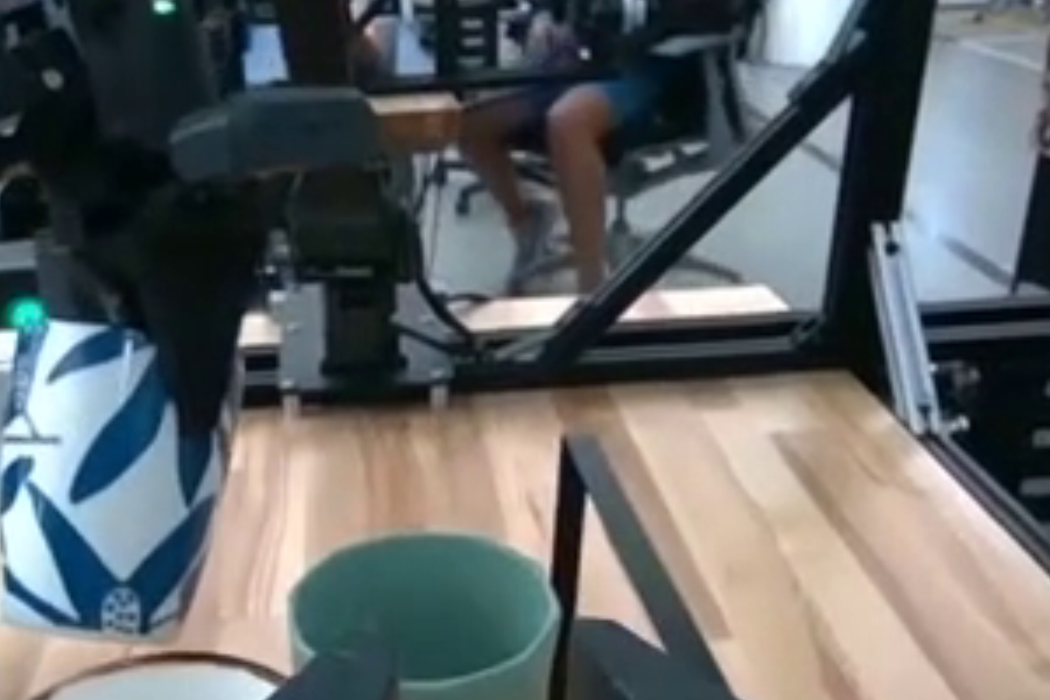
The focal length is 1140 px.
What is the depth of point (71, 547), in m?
0.386
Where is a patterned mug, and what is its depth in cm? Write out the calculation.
Pixel: (99, 484)
Opposite edges: (70, 631), (114, 326)
Span in the image = √((114 - 70)² + (631 - 326)²) = 308 px
Real span ≈ 10.6 cm
Distance = focal length × real span / span in the image = 1140 × 10.6 / 308 = 39.2 cm
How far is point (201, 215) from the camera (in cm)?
36.4
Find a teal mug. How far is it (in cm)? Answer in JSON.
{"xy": [435, 600], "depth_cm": 41.1}
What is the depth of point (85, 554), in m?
0.386
